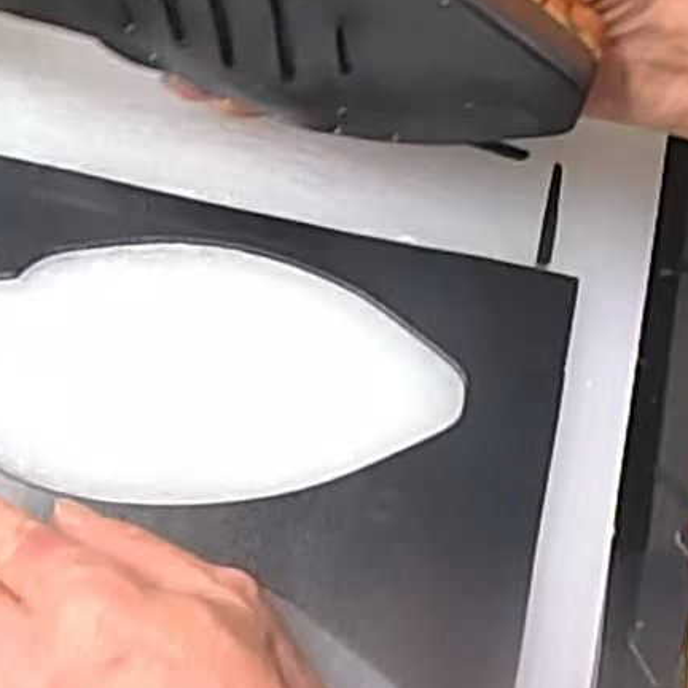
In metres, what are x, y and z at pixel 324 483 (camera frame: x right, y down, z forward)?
(-0.007, 0.045, 0.346)

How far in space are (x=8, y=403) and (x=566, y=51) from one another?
20.5 centimetres

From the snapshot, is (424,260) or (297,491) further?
(424,260)

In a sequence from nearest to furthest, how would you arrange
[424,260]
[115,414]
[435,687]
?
1. [435,687]
2. [115,414]
3. [424,260]

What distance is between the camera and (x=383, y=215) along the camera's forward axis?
0.40m

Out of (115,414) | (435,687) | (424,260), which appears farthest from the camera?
(424,260)

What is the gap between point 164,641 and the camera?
26.6 centimetres

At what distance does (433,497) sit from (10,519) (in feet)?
0.44

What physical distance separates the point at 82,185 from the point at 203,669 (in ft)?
0.65

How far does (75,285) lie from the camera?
37.2 cm

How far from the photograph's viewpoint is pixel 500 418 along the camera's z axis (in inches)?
14.20

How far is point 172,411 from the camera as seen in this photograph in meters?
0.36

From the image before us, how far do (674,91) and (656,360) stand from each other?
0.11 metres

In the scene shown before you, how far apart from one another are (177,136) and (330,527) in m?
0.16

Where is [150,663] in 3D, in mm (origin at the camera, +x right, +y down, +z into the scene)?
(-49, 81, 263)

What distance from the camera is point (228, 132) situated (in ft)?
1.34

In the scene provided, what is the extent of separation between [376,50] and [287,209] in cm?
8.7

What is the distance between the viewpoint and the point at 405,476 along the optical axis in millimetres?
350

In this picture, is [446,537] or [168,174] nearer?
[446,537]

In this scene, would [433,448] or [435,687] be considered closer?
[435,687]

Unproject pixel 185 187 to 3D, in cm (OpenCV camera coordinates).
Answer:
(-5.9, -5.8, 39.4)

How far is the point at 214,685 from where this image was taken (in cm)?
26.4

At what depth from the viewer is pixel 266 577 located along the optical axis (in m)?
0.33
